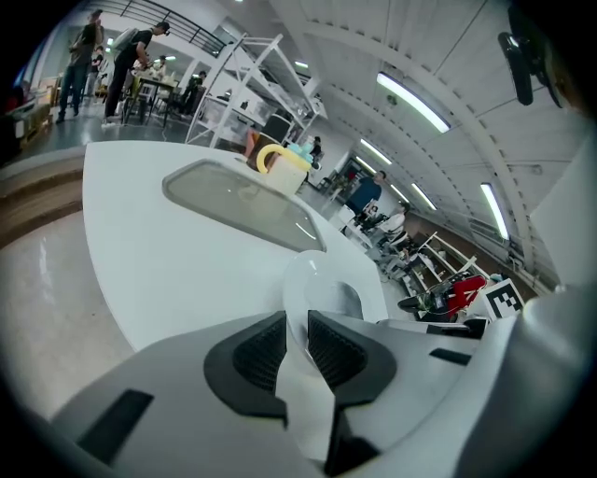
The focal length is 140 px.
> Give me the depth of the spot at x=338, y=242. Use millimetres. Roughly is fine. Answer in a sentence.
The spot at x=338, y=242 is at a depth of 463 mm.
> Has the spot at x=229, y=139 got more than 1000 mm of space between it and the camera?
Yes
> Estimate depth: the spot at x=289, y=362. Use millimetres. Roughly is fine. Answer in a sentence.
Measured from the camera, the spot at x=289, y=362 is 110 mm away.
